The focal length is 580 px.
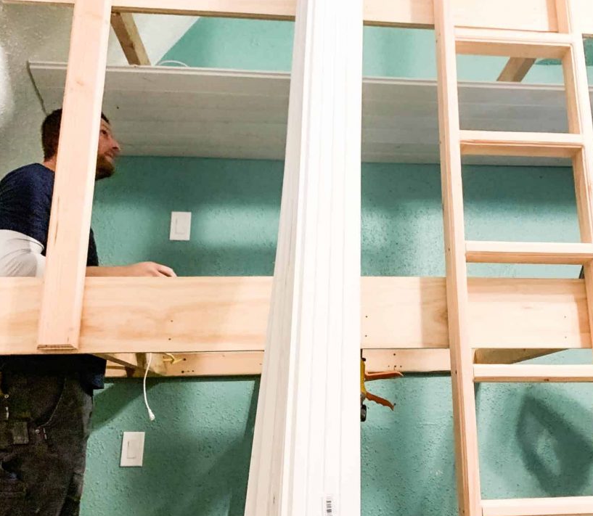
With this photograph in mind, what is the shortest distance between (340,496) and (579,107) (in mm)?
1066

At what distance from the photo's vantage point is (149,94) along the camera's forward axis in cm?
198

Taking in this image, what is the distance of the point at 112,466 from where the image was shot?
2241 mm

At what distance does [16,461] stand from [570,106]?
1.58m

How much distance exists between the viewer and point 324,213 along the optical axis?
3.44ft

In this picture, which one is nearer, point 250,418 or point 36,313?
point 36,313

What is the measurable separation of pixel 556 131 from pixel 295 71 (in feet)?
4.87

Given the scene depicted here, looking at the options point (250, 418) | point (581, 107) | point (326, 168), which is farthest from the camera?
point (250, 418)

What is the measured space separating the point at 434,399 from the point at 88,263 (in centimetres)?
144

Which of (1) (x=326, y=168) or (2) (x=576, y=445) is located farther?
(2) (x=576, y=445)

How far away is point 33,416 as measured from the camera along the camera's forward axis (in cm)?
140

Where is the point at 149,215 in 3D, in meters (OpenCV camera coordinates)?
(-0.62, -0.18, 2.45)

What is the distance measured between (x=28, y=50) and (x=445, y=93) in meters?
1.21

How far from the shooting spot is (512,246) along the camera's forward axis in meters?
1.27

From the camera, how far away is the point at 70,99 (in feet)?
4.26

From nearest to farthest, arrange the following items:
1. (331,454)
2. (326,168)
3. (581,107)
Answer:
(331,454), (326,168), (581,107)

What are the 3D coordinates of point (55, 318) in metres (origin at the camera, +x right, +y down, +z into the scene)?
(-0.49, 0.12, 1.19)

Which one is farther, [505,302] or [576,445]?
[576,445]

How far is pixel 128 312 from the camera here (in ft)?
4.08

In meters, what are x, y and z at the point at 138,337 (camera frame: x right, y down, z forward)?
(-0.33, 0.17, 1.23)

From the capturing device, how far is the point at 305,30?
48.3 inches

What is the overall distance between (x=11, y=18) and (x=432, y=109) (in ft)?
4.50

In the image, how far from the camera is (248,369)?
7.46 ft
